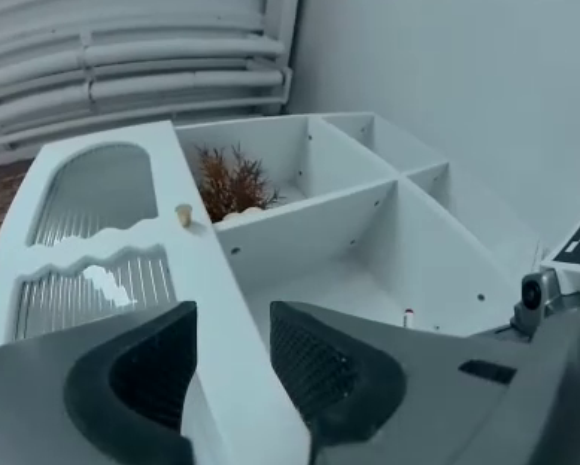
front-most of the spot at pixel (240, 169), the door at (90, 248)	the door at (90, 248)
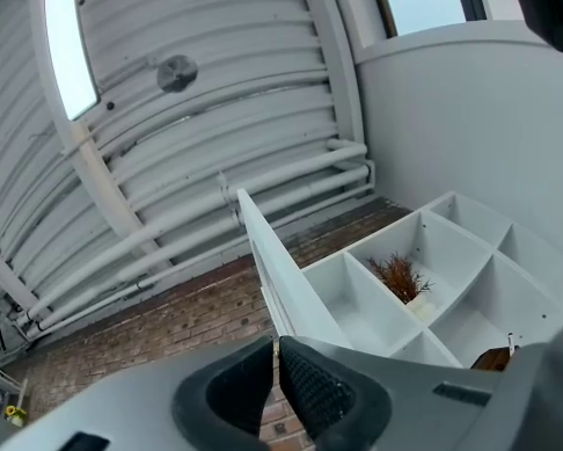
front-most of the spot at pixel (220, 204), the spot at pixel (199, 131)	the spot at pixel (220, 204)
